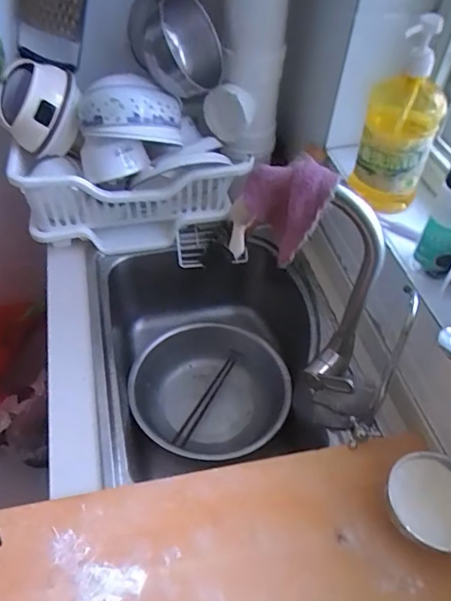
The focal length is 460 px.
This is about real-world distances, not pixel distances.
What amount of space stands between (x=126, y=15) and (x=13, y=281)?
0.720 meters

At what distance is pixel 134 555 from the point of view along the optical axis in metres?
0.542

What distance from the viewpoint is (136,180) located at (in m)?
0.836

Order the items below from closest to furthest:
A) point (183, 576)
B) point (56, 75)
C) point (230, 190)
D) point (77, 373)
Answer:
point (183, 576) → point (77, 373) → point (56, 75) → point (230, 190)

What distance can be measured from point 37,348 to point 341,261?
0.887 meters

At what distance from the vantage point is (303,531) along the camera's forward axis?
1.859 feet

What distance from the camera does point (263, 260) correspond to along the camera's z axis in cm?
101.4

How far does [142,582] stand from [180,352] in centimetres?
51.3

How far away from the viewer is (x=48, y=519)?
1.849ft

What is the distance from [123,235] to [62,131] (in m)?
0.219

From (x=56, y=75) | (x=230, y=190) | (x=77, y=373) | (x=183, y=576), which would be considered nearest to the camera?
(x=183, y=576)

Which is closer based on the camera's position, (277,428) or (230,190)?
(277,428)

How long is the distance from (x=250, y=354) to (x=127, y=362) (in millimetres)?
268

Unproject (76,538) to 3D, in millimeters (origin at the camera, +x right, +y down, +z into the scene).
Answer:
(-191, 304, 551)

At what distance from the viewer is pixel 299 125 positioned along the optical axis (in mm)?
1197

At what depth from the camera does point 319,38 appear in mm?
869

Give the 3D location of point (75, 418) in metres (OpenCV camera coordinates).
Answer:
(-0.240, 0.189, 0.705)

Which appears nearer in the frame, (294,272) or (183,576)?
(183,576)

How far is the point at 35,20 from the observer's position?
2.906ft

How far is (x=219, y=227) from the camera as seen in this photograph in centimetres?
95.3

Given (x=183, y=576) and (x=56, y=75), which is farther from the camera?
(x=56, y=75)

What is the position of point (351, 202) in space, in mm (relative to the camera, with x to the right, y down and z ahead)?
(137, -105, 527)

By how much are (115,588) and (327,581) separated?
0.844ft
